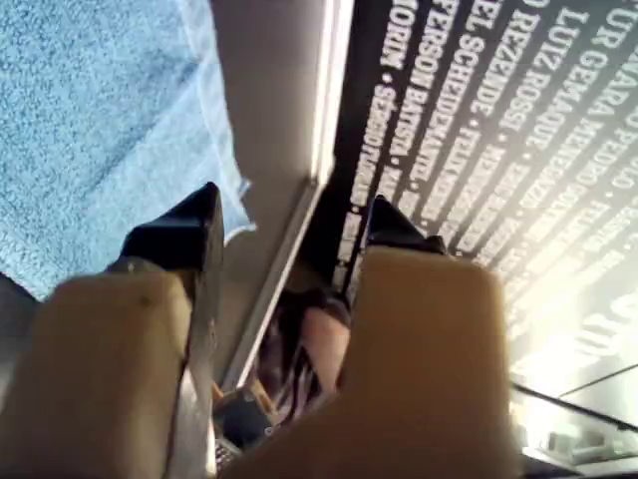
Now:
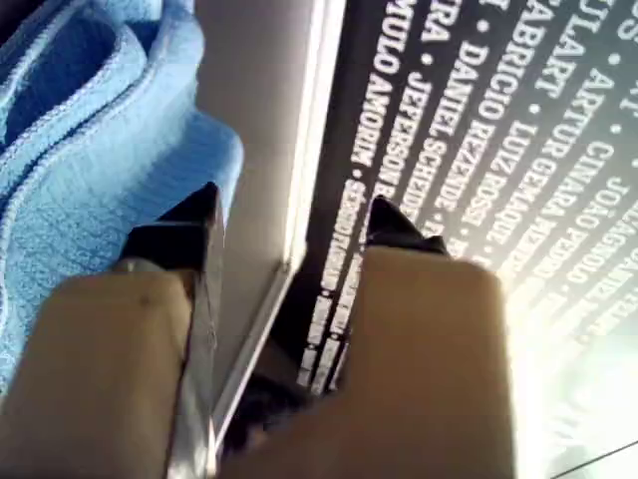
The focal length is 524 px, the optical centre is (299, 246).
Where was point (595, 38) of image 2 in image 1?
out of view
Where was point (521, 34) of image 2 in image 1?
out of view
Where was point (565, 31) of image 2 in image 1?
out of view
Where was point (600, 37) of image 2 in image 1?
out of view
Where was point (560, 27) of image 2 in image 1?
out of view
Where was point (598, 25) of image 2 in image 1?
out of view
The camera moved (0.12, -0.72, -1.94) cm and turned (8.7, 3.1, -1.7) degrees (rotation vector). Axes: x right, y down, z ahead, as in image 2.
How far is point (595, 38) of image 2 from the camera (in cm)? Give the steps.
Match in image 1: out of view, so can't triangulate
Estimated depth: about 50.4 cm
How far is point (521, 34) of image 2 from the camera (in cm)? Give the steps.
Match in image 1: out of view, so can't triangulate
Estimated depth: about 52.5 cm
